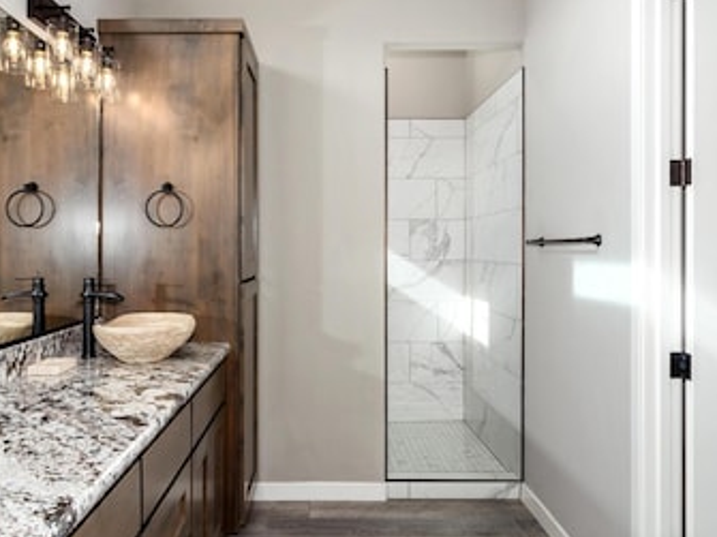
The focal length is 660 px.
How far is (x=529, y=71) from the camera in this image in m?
3.34

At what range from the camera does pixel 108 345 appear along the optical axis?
7.56 ft

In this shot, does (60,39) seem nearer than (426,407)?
Yes

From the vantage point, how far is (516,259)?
362 centimetres

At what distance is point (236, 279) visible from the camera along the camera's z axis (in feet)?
9.25

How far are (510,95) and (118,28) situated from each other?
2090 mm

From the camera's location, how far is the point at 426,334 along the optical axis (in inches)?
199

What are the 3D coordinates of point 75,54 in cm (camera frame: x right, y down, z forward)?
(-104, -79, 236)

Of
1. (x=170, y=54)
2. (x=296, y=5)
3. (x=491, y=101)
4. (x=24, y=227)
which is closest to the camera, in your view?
(x=24, y=227)

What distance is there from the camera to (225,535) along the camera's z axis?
2866 mm

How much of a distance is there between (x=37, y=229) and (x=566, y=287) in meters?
2.08

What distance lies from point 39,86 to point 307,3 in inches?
63.0

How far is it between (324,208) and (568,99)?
4.10ft

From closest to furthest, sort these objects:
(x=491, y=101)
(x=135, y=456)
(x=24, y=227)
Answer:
(x=135, y=456)
(x=24, y=227)
(x=491, y=101)

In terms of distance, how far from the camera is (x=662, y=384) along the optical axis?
7.19 feet

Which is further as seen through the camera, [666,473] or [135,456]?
[666,473]

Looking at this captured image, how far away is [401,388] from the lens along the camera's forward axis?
506 cm

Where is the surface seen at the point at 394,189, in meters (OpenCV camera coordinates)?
(0.27, -0.61, 5.05)

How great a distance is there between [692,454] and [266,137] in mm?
2274

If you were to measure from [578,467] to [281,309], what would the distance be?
153cm

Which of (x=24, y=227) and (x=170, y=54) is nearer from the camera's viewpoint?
(x=24, y=227)

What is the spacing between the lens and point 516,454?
140 inches

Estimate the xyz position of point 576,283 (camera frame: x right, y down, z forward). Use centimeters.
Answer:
(88, 6, 275)
